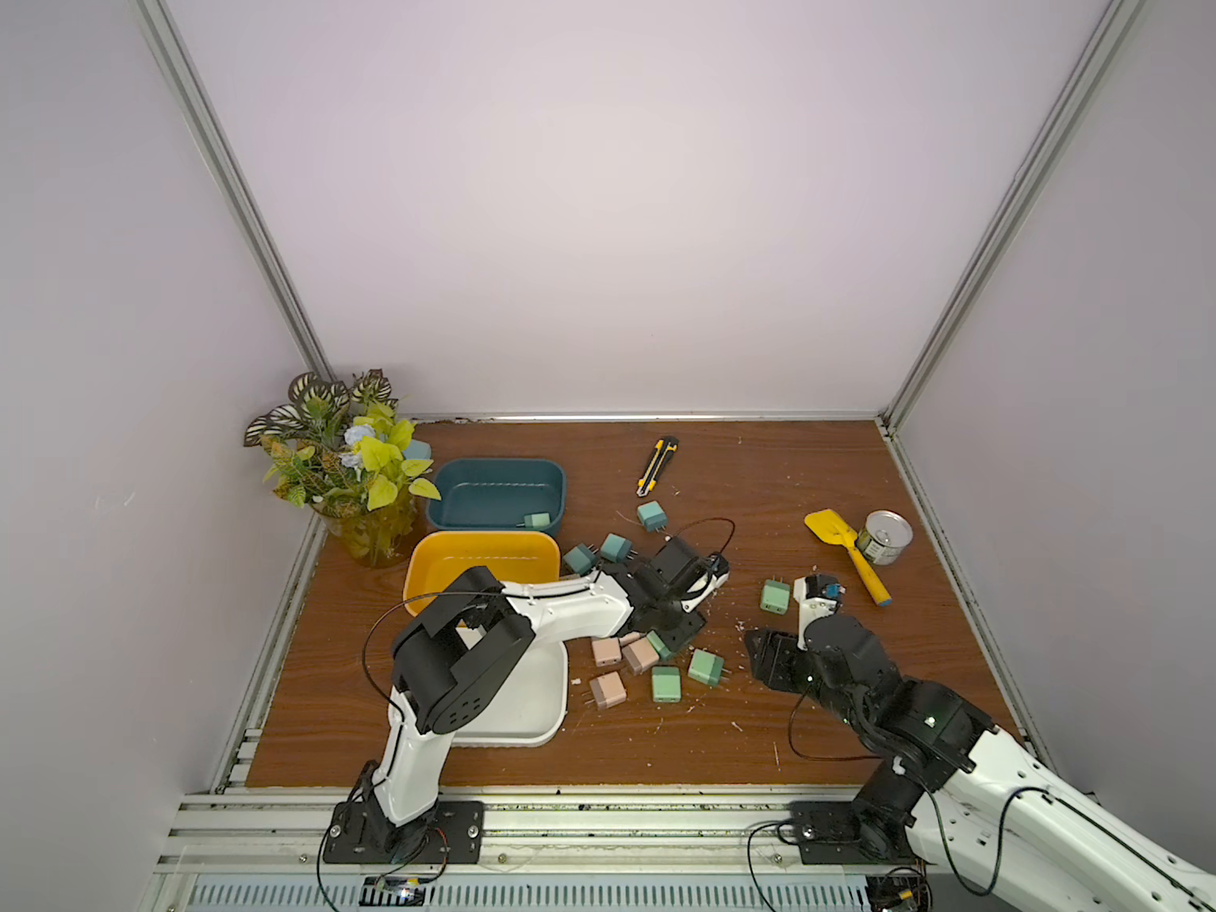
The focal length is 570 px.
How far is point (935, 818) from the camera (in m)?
0.616
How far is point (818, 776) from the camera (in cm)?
79.2
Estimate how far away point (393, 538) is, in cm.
101.7
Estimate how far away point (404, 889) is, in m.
0.732
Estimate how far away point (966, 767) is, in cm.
50.2
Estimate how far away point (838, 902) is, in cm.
70.5
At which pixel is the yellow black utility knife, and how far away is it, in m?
(665, 446), 1.159 m
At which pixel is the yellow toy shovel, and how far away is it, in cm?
(823, 524), 104.8 cm
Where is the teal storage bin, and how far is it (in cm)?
(466, 493), 110.0 cm
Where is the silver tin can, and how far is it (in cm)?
(885, 533), 97.5 cm
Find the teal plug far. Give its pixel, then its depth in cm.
(652, 515), 104.4 cm
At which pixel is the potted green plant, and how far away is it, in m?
(340, 454), 0.870 m
